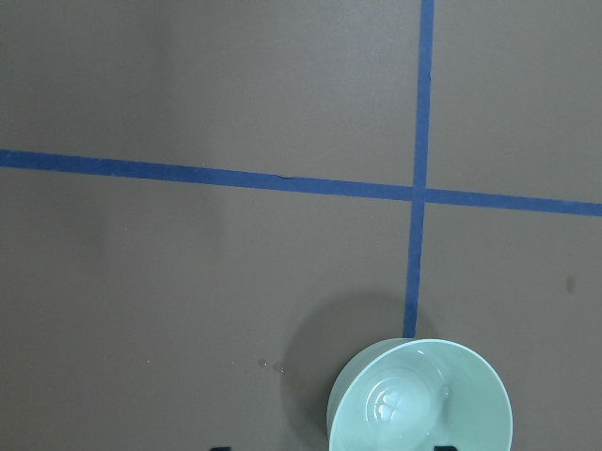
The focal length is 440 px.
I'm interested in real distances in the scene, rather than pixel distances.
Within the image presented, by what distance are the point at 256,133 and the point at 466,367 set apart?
0.671ft

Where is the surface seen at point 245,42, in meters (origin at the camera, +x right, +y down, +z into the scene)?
(-0.036, -0.118, 0.278)

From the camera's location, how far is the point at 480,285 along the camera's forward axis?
318mm

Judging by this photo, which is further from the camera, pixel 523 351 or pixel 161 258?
pixel 523 351

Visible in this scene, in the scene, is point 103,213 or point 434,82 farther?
point 434,82

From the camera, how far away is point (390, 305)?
304mm

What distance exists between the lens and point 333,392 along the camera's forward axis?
11.02 inches

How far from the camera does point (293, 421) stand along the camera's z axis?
29.2cm

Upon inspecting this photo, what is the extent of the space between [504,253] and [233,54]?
0.236 meters

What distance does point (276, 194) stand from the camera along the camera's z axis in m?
0.285

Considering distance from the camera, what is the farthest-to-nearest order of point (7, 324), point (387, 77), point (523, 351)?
point (523, 351), point (387, 77), point (7, 324)

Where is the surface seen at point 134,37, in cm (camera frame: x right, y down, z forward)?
(-10.1, -11.6, 26.5)

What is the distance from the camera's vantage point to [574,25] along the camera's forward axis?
32.7 centimetres

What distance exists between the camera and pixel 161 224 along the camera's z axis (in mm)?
271

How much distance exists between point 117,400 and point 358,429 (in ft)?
0.520

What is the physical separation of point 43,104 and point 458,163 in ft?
0.887

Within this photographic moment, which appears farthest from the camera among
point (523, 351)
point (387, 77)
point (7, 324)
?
point (523, 351)

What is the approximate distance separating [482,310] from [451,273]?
1.46 inches

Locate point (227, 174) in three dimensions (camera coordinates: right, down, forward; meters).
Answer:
(-0.047, -0.034, 0.278)

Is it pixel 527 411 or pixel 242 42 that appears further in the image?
pixel 527 411

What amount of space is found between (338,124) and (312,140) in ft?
0.068

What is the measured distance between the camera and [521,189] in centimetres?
32.2

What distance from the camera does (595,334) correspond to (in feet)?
1.116
